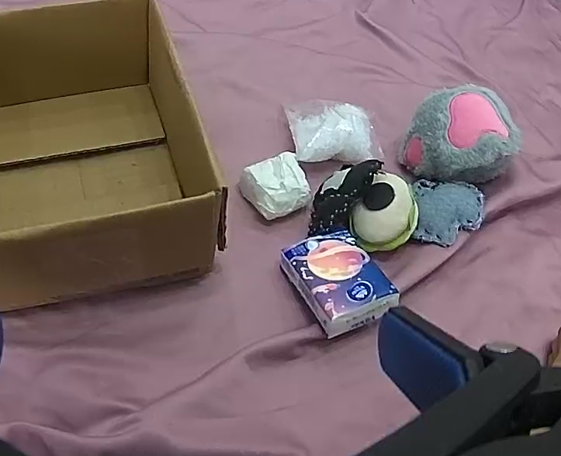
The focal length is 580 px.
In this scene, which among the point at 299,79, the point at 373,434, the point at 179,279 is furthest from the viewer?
the point at 299,79

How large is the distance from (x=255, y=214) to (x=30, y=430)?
0.22 meters

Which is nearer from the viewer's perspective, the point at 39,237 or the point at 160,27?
the point at 39,237

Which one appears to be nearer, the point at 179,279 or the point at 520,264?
the point at 179,279

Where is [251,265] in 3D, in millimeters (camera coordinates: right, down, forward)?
(-20, 26, 399)

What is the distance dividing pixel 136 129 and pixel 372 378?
25.8cm

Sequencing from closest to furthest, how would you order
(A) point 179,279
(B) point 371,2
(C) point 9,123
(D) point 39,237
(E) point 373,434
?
1. (D) point 39,237
2. (E) point 373,434
3. (A) point 179,279
4. (C) point 9,123
5. (B) point 371,2

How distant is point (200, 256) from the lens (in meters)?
0.35

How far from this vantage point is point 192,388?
0.33 meters

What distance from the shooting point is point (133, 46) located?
0.43 m

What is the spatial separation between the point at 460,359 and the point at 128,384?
269mm

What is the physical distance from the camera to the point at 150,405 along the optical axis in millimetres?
323

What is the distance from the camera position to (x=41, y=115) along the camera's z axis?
43.1 cm

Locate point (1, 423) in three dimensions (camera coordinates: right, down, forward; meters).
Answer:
(-0.161, 0.120, 0.301)

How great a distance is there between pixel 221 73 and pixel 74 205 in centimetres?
18.3

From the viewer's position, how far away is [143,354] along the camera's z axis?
34.8 centimetres

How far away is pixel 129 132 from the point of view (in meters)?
0.44

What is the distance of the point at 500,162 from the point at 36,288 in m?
0.34

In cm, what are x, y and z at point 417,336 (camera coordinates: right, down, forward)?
(3.0, 2.4, 12.2)

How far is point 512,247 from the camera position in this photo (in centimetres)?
44.1

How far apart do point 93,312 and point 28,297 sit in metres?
0.04

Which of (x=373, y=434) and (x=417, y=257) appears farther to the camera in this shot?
(x=417, y=257)

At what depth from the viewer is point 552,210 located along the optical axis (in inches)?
18.63
